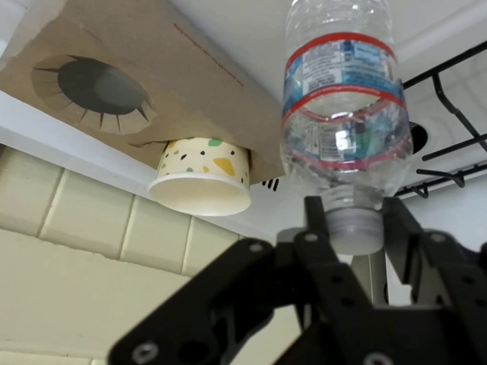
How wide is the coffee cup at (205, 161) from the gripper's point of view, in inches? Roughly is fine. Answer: 3 in.
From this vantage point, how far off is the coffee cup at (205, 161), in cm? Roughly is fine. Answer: 30 cm.
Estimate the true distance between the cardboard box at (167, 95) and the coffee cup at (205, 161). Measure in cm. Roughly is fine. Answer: 6 cm.
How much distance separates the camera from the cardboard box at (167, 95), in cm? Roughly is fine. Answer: 27 cm.
